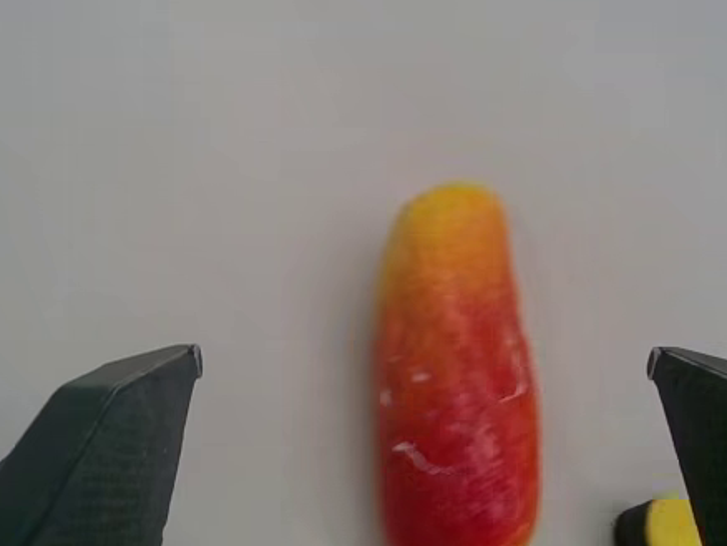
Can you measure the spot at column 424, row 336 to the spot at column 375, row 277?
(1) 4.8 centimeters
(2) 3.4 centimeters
1
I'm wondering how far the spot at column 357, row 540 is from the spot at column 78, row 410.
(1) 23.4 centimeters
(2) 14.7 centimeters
2
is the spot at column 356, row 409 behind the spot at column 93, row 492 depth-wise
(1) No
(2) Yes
2
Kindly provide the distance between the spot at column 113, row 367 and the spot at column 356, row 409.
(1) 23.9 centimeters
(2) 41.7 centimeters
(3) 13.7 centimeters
3
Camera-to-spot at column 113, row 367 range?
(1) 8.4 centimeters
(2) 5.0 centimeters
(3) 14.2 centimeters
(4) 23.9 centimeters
1
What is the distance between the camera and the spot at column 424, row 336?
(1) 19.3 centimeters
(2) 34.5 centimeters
1
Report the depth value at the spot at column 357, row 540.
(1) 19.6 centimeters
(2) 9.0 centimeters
1
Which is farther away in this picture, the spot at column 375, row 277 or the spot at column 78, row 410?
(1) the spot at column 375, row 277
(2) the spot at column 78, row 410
1
